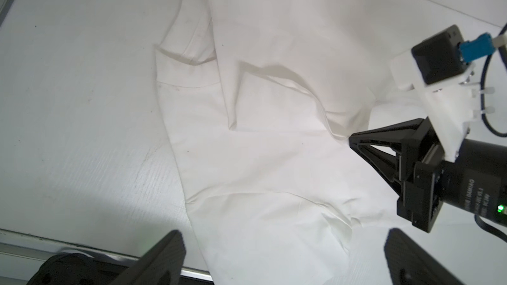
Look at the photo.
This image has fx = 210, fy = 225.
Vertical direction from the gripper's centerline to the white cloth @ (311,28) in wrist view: Up.
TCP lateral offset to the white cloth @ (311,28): Right 37 millimetres.
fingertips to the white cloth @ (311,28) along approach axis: 262 millimetres.
